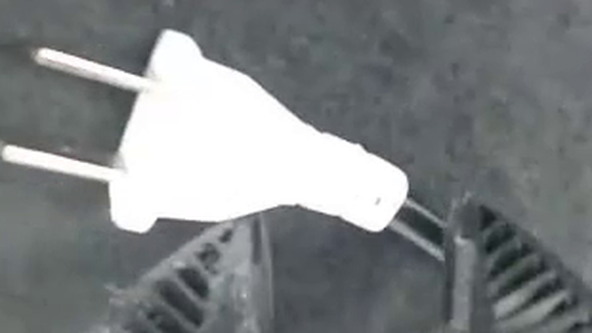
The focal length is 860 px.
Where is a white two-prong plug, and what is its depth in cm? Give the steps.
Location: (220, 155)
Edges: (163, 218), (247, 77)
Size in pixels = sqrt((247 - 163)**2 + (218 - 77)**2) = 164 px
True size ~ 2.4 cm
Depth = focal length * true size / size in pixels = 860 * 2.4 / 164 = 12.6 cm
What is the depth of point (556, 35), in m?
0.121
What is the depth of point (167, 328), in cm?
10.2
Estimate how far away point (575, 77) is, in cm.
12.4
